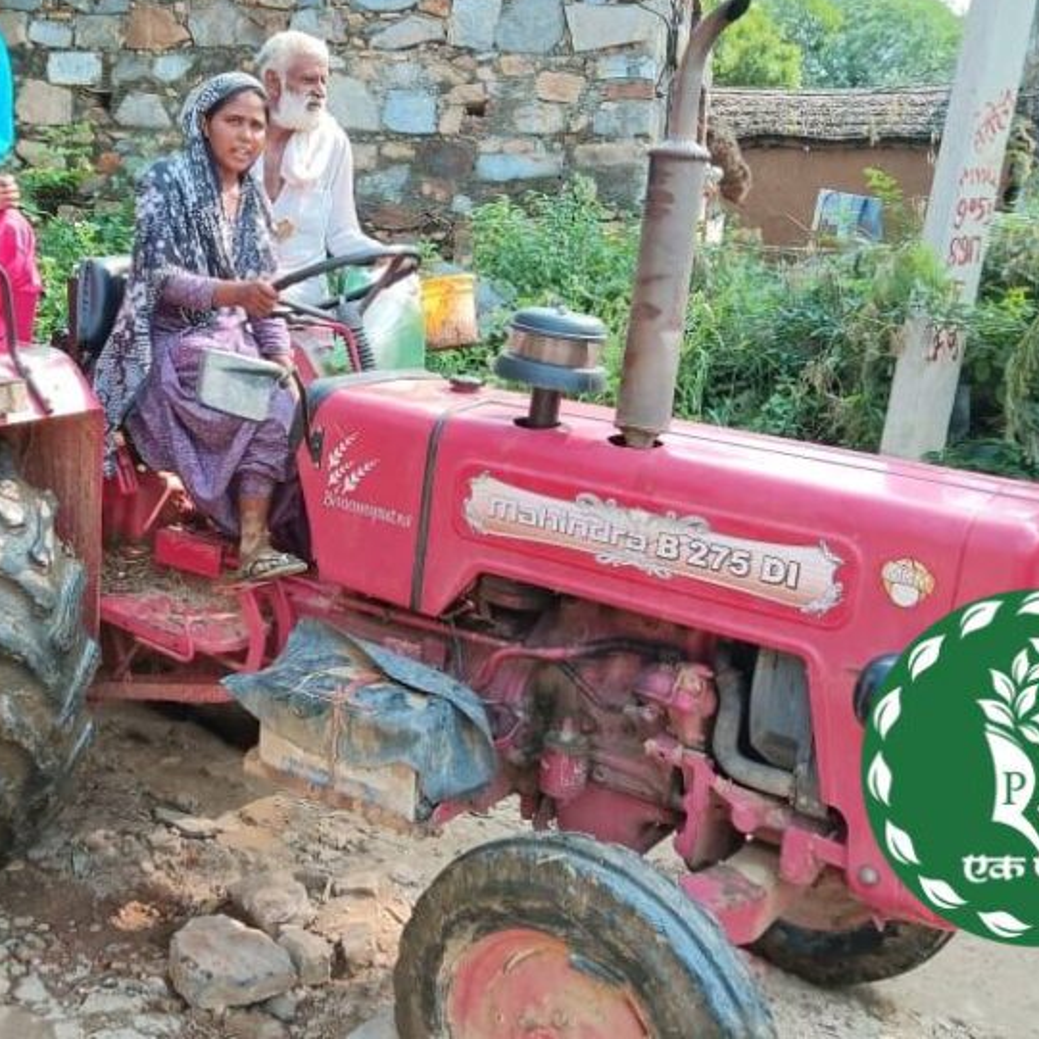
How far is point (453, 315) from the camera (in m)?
4.867
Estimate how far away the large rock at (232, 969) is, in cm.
307.8
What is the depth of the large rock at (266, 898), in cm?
335.9
